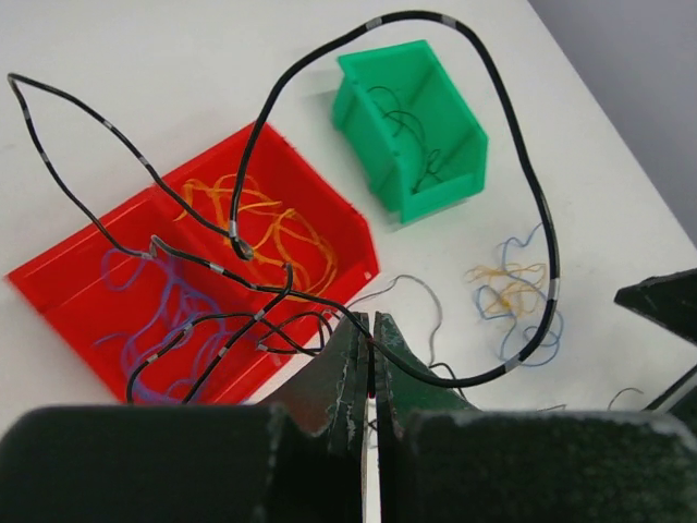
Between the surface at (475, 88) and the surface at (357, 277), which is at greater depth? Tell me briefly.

It would be the surface at (475, 88).

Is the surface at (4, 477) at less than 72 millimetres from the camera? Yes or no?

Yes.

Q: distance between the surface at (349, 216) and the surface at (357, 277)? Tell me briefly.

roughly 62 millimetres

